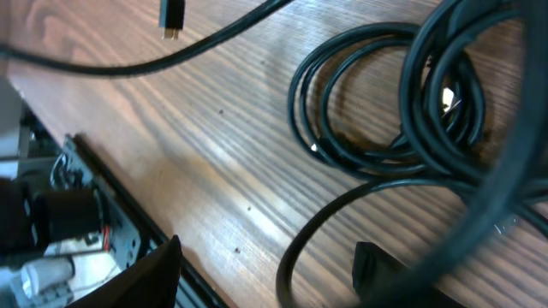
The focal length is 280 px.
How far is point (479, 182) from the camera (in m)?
0.127
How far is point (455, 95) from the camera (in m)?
0.145
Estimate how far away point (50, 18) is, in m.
0.464
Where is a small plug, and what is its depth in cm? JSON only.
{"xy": [169, 26], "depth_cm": 16.9}
